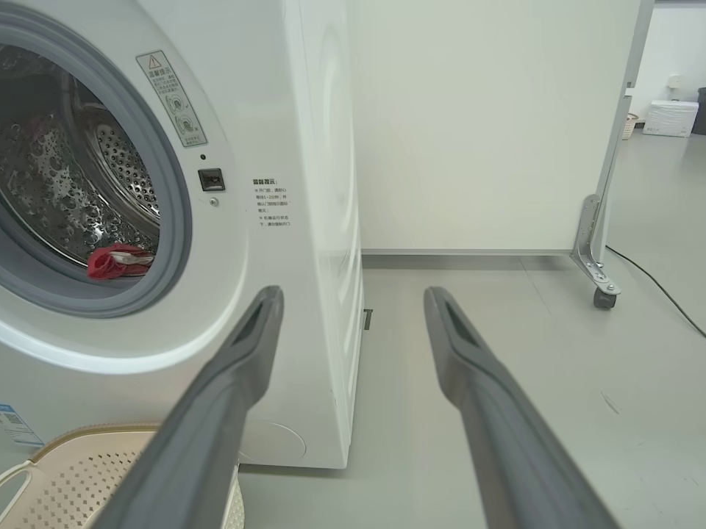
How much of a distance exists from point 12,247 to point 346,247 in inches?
17.30

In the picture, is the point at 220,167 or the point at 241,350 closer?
the point at 241,350

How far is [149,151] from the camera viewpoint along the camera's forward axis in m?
0.317

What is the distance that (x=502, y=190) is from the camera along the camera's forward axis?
35.62 inches

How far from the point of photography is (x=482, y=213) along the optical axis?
0.936 m

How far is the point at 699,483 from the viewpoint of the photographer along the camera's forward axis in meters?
0.475

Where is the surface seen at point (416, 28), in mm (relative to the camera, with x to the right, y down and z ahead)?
(129, -483, 772)

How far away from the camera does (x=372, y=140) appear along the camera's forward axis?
0.883m

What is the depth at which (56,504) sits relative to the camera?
0.413 metres

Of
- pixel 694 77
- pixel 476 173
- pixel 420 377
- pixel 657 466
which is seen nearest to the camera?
pixel 657 466

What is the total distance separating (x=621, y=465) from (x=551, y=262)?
25.64 inches

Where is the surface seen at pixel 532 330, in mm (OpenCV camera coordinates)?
(394, 147, 797)

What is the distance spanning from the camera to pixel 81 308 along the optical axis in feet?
1.328

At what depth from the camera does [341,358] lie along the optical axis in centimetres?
48.3

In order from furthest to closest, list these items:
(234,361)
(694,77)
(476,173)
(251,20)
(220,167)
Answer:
(694,77), (476,173), (220,167), (251,20), (234,361)

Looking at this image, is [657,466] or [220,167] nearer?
[220,167]

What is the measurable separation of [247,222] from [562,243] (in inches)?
35.21

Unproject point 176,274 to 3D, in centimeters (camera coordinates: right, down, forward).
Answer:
(-18.8, 1.0, 37.5)

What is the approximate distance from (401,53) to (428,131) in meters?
0.170

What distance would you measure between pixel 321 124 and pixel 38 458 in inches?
20.67

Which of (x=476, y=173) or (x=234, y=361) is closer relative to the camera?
(x=234, y=361)

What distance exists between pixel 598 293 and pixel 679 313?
7.08 inches

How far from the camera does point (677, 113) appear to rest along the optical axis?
294.6 centimetres
